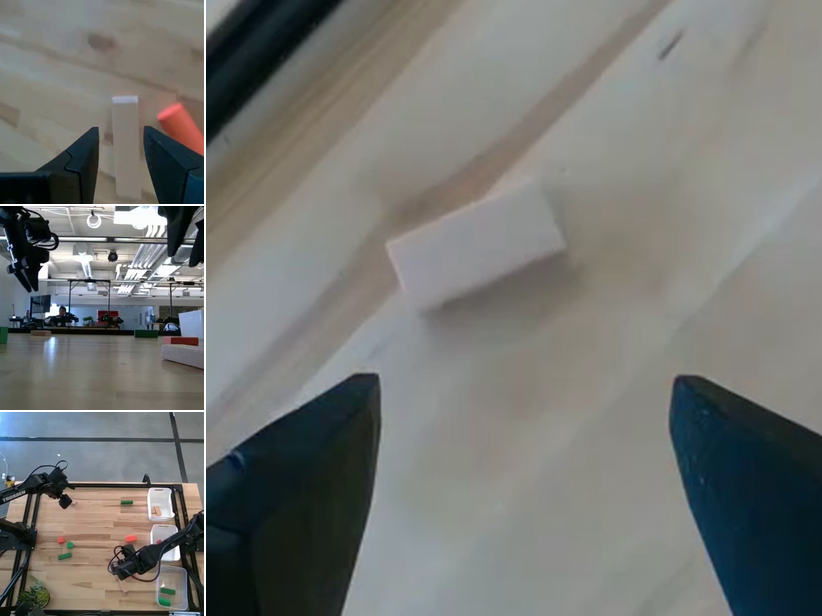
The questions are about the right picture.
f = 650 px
I'd like the distance from the camera to the short tan block at pixel 475,249. I need it in mm. 235 mm.
From the viewpoint of this shot, is the surface at 657,219 under 300 mm away? True or false? True.
How far would I have to move to get from the short tan block at pixel 475,249 to the surface at 534,552 in a straight line? I need it in mm. 118 mm.
How far into the scene is the surface at 770,591, counting from the camera? I need it in mm. 80 mm.
What is the direct line distance between the surface at 657,118 and the surface at 770,591? I need it in mm. 203 mm.
